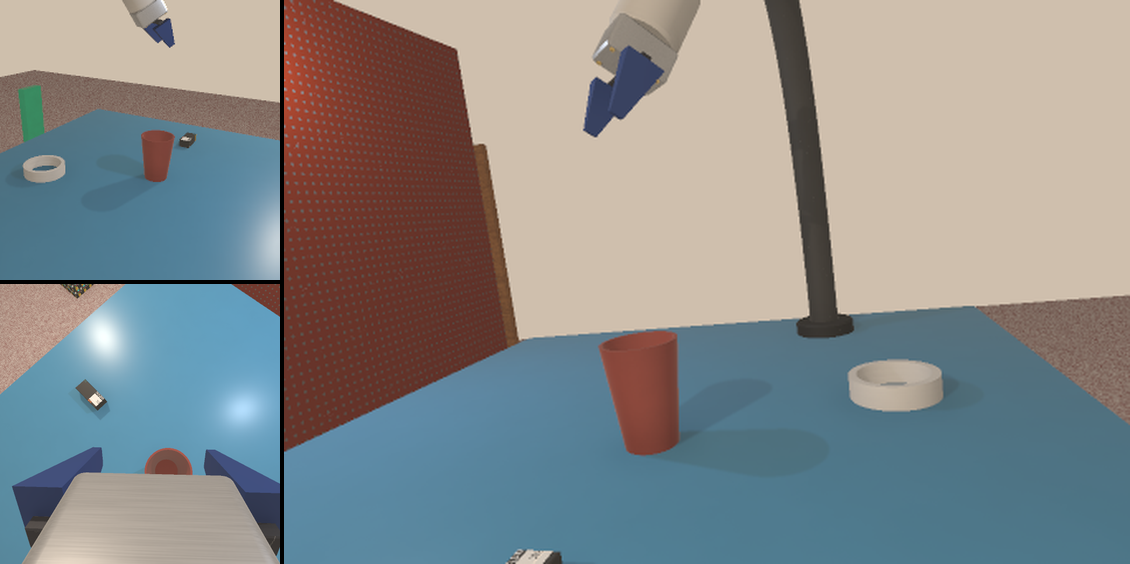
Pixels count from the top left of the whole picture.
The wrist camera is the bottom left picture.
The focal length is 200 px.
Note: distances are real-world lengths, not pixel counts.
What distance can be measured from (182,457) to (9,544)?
385mm

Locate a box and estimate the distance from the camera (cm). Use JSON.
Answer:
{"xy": [91, 394], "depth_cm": 43.1}

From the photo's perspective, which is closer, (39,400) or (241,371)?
(241,371)

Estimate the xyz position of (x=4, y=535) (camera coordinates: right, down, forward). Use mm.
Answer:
(-272, 224, 407)

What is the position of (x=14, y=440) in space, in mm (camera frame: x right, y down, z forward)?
(-277, 36, 450)

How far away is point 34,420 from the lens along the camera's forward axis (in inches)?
17.92

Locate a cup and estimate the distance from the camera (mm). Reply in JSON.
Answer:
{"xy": [168, 463], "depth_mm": 400}

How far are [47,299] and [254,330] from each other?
5.626 ft

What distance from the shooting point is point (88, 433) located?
1.430ft

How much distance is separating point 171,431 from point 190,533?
38.6cm

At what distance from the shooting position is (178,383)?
440mm

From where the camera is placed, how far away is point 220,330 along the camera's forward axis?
0.459 metres

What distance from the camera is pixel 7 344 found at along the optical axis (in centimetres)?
154.3

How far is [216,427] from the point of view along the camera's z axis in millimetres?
410

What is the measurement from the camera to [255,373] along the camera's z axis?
427 millimetres

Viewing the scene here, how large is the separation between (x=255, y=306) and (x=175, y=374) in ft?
0.861

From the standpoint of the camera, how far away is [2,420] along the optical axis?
0.463 m
